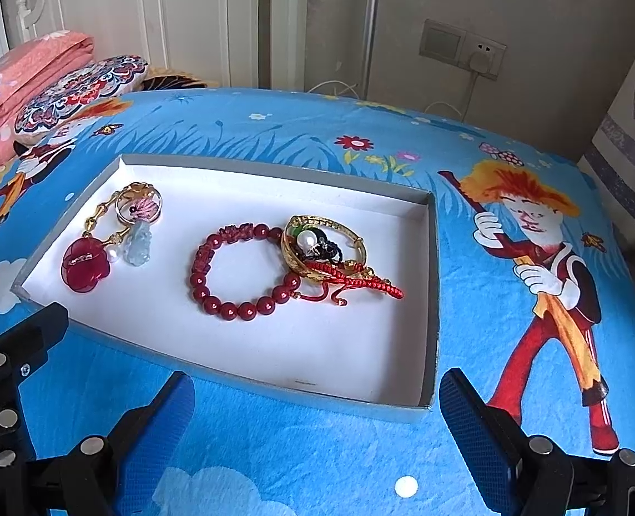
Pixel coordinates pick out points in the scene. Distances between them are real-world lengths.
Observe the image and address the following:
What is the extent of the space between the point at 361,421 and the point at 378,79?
0.734 m

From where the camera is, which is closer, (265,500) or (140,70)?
(265,500)

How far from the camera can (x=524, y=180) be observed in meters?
0.344

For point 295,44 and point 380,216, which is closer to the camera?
point 380,216

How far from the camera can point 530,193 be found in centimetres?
33.1

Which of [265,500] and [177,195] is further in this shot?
[177,195]

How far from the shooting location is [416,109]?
2.326 ft

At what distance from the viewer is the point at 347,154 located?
1.113 ft

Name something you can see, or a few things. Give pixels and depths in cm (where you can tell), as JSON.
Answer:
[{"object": "patterned pillow", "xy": [81, 89], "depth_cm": 55.5}, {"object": "dark red bead bracelet", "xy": [241, 277]}, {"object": "folded pink blanket", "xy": [19, 80]}, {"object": "red cord", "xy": [355, 281]}, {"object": "red flower brooch", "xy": [85, 262], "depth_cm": 20.4}, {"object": "pale jade pendant", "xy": [138, 246], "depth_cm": 22.7}]

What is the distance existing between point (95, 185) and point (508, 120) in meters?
0.752

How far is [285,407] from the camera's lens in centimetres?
17.4

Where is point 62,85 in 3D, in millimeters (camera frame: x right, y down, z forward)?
(-643, -455, 608)

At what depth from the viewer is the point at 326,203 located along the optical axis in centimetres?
27.6

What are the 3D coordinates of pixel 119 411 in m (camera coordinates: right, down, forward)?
(-0.118, 0.088, 0.163)

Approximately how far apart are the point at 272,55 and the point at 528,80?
1.858 feet

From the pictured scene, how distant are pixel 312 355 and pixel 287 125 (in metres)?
0.279

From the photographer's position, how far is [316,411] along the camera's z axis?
0.173 m

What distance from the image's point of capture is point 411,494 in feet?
0.469
